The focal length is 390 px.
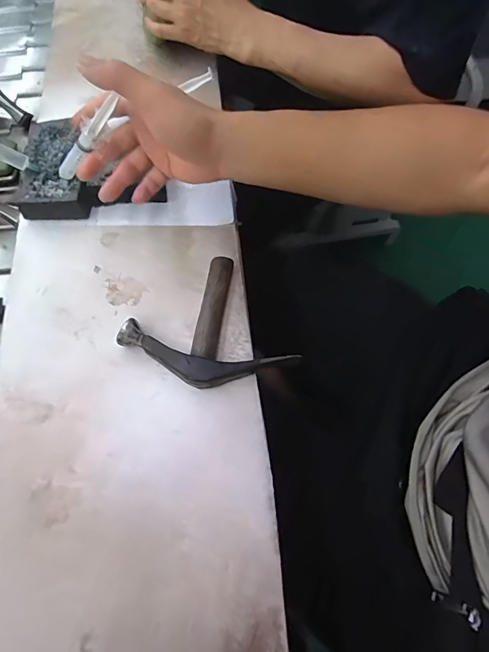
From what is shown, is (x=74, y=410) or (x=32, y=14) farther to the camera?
(x=32, y=14)

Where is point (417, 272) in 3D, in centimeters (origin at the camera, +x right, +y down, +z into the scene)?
(31.9, -11.1, 76.7)

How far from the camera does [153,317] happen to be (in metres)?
0.399

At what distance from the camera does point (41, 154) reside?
1.394 feet

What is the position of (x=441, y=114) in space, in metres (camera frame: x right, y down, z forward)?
(0.166, -0.183, 0.331)

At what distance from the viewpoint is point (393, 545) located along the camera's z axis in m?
0.474

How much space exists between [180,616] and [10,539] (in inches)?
5.84

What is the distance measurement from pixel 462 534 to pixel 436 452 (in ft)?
0.251

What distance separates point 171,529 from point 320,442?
0.248m

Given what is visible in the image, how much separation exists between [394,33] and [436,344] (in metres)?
0.377

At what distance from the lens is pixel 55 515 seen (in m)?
0.335

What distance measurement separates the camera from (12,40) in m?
0.627

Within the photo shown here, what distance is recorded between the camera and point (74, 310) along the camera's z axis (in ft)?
1.303

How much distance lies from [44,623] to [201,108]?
0.413 m

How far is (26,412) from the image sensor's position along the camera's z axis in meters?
0.361

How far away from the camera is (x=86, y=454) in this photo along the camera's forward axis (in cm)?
35.3

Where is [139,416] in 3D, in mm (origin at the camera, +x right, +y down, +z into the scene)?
(-99, 79, 365)

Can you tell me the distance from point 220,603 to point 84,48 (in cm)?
69.4

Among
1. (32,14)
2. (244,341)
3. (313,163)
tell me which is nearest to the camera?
(313,163)

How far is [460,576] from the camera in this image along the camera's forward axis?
378mm

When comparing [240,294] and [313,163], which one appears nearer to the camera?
[313,163]

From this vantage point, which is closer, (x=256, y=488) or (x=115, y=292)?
(x=256, y=488)

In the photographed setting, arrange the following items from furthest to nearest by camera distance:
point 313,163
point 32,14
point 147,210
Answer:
point 32,14 > point 147,210 > point 313,163
